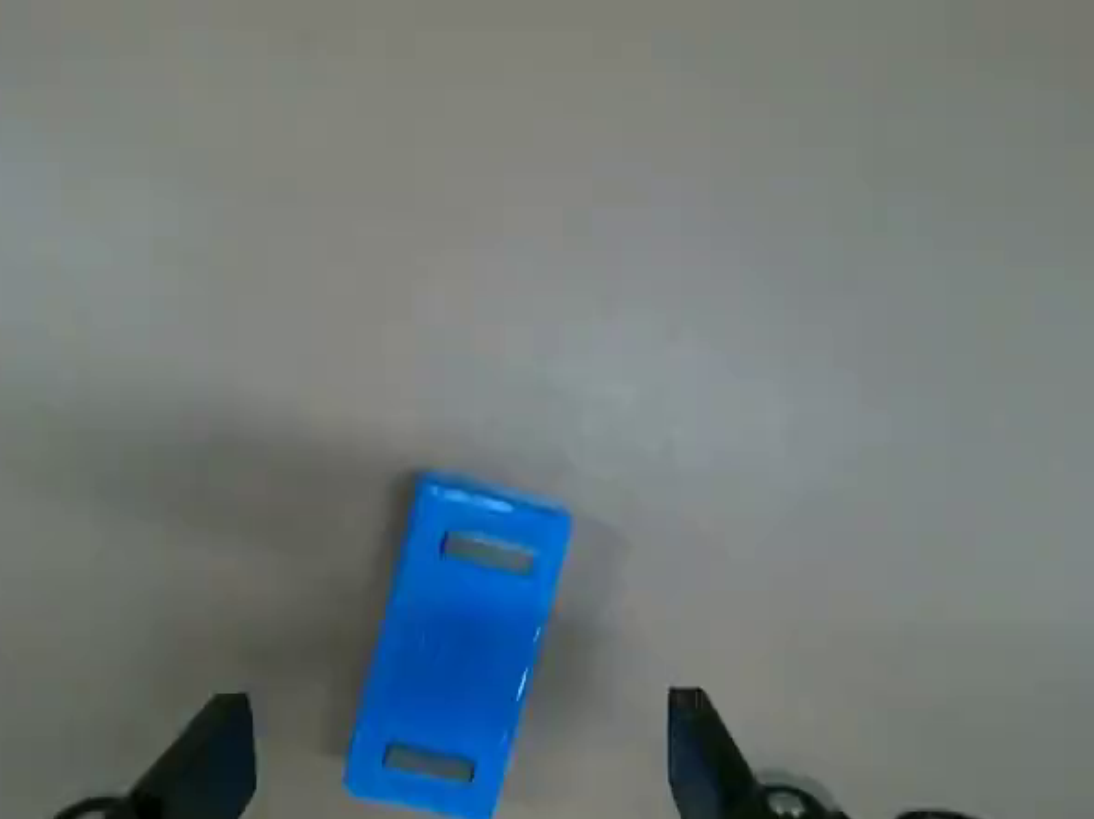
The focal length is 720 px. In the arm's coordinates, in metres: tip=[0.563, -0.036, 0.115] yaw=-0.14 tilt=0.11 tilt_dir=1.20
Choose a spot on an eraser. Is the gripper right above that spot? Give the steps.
Eraser: at (462, 646)
Where the gripper would land: (474, 613)
Error right in the picture ≈ -0.004 m
Error up in the picture ≈ -0.011 m
Picture right, in the arm's axes = (cos(yaw), sin(yaw)) = (cos(-0.14), sin(-0.14)) = (0.990, -0.140)
Picture up, in the arm's axes = (-sin(yaw), cos(yaw)) = (0.140, 0.990)
Move = error right × picture right + error up × picture up = -0.004 × (0.990, -0.140) + (-0.011) × (0.140, 0.990) = (-0.005, -0.010) m
Target = tip + move = (0.563, -0.036) + (-0.005, -0.010) = (0.558, -0.046) m
Distance to move = √((-0.005)² + (-0.010)²) = 0.011 m
Lined up (within 0.02 m)? 0.011 < 0.02, so yes
